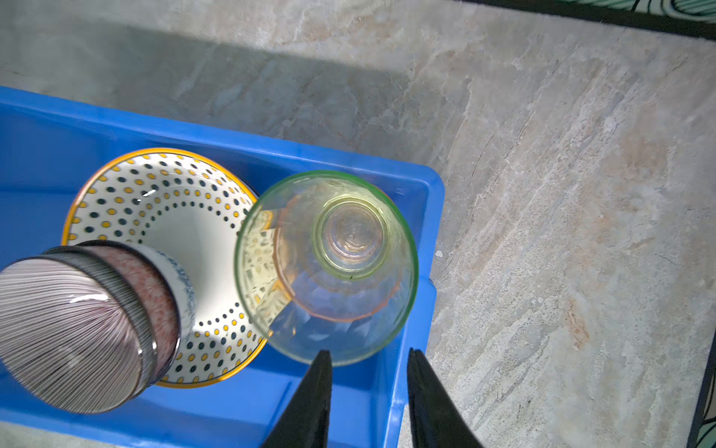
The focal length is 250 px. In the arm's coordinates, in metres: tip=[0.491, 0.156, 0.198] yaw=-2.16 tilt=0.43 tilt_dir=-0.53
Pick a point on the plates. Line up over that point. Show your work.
Plates: pixel (185, 217)
Going straight down, the gripper lands at: (369, 262)
Gap right in the image ≈ -0.179 m
Gap up in the image ≈ 0.049 m
Image right, in the arm's axes = (cos(yaw), sin(yaw)) = (cos(-2.16), sin(-2.16)) = (-0.556, -0.831)
Image up, in the arm's axes = (-sin(yaw), cos(yaw)) = (0.831, -0.556)
Move = gap right * image right + gap up * image up = -0.179 * (-0.556, -0.831) + 0.049 * (0.831, -0.556) = (0.140, 0.122) m
Goal = tip + move = (0.491, 0.156) + (0.140, 0.122) = (0.631, 0.278) m
Length of the move = sqrt(0.140^2 + 0.122^2) = 0.186 m
Lined up before moving (within 0.02 m)? 0.186 >= 0.02, so no
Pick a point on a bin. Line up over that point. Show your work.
Bin: pixel (116, 128)
Going straight down, the gripper lands at: (369, 262)
Gap right in the image ≈ -0.188 m
Gap up in the image ≈ 0.112 m
Image right, in the arm's axes = (cos(yaw), sin(yaw)) = (cos(-2.16), sin(-2.16)) = (-0.556, -0.831)
Image up, in the arm's axes = (-sin(yaw), cos(yaw)) = (0.831, -0.556)
Move = gap right * image right + gap up * image up = -0.188 * (-0.556, -0.831) + 0.112 * (0.831, -0.556) = (0.198, 0.094) m
Goal = tip + move = (0.491, 0.156) + (0.198, 0.094) = (0.689, 0.250) m
Length of the move = sqrt(0.198^2 + 0.094^2) = 0.219 m
Lined up before moving (within 0.02 m)? 0.219 >= 0.02, so no
